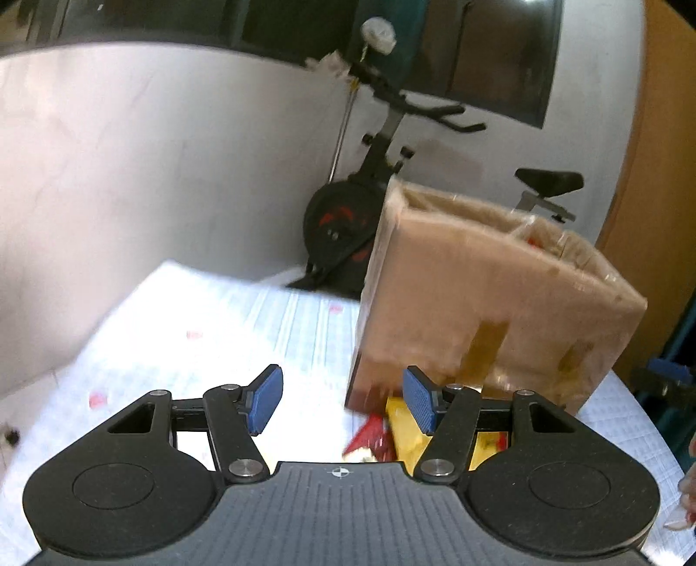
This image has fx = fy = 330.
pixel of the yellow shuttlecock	can't see any yellow shuttlecock
brown cardboard box visible	yes
depth at the exercise bike at 369,204	1.231 metres
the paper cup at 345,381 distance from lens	can't see any paper cup
